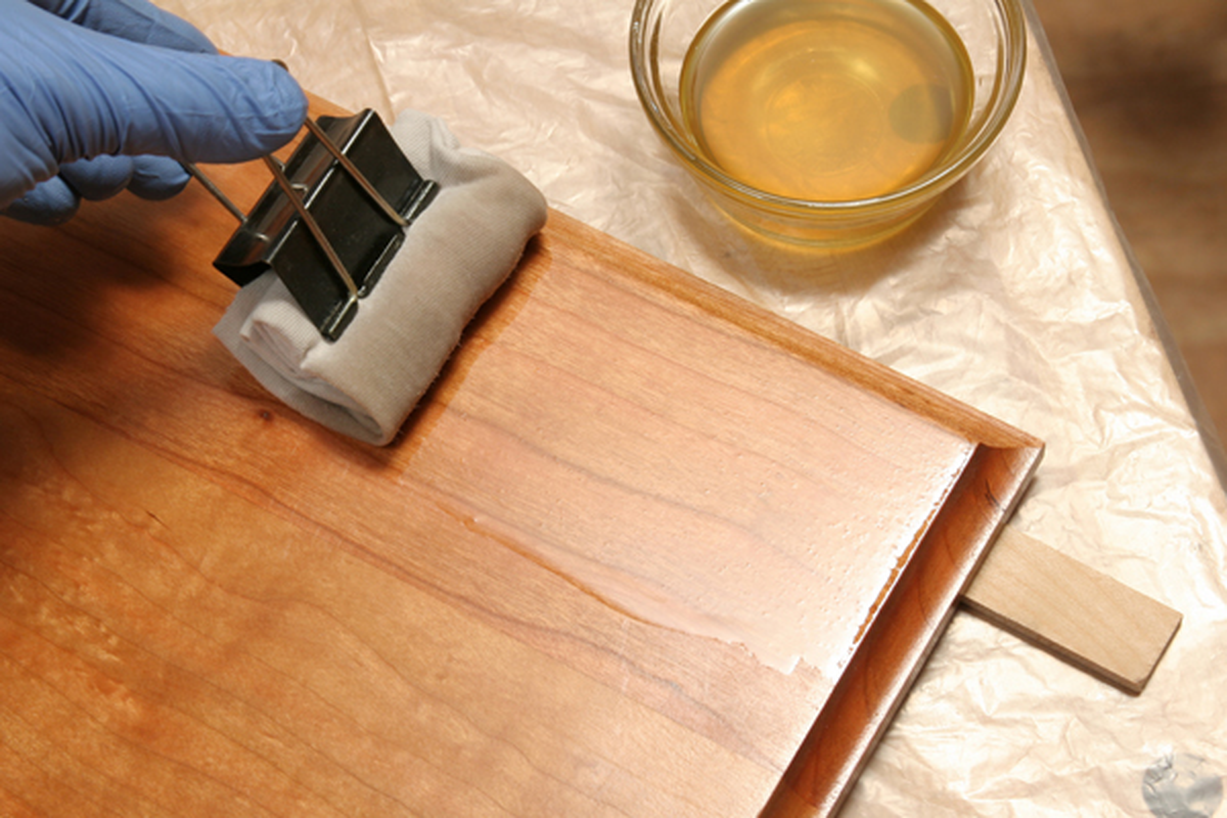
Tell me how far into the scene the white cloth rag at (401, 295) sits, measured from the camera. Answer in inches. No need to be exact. ~14in
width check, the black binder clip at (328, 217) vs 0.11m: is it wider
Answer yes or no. no
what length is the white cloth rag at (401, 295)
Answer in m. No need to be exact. ~0.08m
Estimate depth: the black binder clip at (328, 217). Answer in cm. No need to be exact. ~35cm
